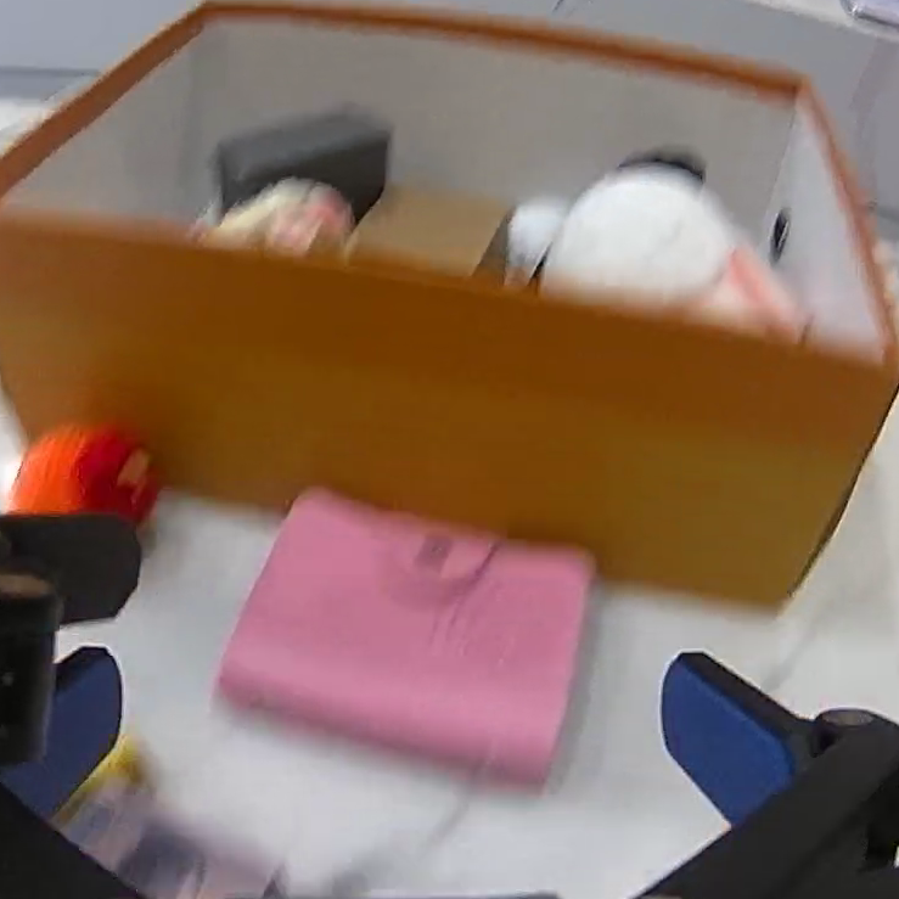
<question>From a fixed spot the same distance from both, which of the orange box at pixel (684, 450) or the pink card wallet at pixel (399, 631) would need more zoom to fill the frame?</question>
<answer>the pink card wallet</answer>
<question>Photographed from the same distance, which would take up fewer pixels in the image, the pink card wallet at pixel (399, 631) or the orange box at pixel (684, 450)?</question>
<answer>the pink card wallet</answer>
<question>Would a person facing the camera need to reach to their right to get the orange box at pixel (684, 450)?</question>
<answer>no</answer>
